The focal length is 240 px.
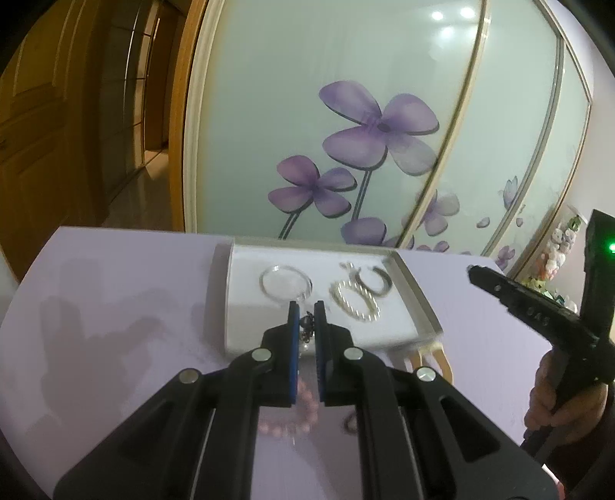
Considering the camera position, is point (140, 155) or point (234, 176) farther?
point (140, 155)

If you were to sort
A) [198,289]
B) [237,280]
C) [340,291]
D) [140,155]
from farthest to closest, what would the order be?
[140,155] → [340,291] → [237,280] → [198,289]

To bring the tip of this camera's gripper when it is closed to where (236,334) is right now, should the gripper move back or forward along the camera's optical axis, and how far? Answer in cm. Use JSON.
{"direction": "forward", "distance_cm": 12.6}

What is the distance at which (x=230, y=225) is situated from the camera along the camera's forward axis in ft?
2.498

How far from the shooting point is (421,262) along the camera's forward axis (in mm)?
479

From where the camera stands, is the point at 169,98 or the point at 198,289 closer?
the point at 198,289

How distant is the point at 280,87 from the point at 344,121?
0.208m

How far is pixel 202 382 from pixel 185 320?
0.758 ft

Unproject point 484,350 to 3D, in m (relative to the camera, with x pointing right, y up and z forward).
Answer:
(0.322, -0.179, 0.309)

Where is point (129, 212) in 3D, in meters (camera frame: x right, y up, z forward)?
(-1.458, 0.318, 1.525)

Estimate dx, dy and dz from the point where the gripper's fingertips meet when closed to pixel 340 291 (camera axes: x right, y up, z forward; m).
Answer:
(0.050, -0.026, 0.215)

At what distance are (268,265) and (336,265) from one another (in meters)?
0.117

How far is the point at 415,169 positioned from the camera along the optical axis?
2.420 ft

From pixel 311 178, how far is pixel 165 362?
63.4cm

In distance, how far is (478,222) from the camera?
40.83 inches

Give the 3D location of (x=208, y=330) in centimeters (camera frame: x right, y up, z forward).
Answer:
(-11.6, -9.4, 25.2)

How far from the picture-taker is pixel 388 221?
0.871 meters

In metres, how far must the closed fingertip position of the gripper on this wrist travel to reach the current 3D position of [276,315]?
0.175

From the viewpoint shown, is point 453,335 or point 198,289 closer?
point 198,289

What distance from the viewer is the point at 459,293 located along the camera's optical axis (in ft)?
1.385

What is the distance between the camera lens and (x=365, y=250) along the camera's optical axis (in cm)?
42.1

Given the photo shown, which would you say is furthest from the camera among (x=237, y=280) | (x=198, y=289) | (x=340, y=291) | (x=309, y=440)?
(x=340, y=291)

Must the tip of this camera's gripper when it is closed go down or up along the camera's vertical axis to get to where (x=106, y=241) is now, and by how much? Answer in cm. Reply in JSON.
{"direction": "up", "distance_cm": 5.1}

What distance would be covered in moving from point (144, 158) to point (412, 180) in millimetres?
2798

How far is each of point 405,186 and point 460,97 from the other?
0.414 meters

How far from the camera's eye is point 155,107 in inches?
84.52

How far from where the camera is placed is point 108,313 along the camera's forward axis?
0.711ft
